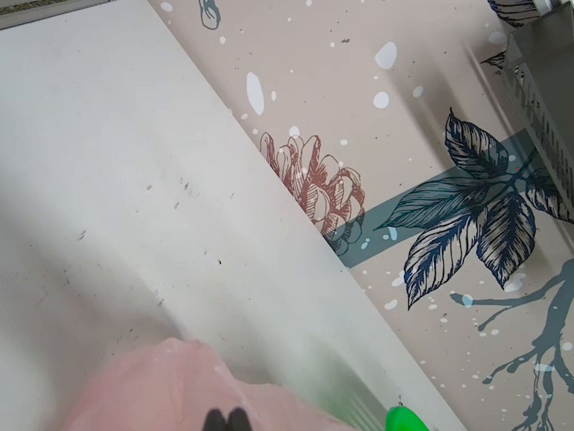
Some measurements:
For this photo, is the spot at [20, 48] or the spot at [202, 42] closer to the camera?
The nearer one is the spot at [20, 48].
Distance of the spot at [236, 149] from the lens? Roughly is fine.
The camera is 602 millimeters from the spot at [236, 149].
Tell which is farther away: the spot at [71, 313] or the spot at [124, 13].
The spot at [124, 13] is farther.
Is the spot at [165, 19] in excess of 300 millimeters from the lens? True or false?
True
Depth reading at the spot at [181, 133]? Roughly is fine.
Approximately 497 millimeters.
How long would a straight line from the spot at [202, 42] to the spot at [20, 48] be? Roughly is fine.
I'd say 310 millimeters.
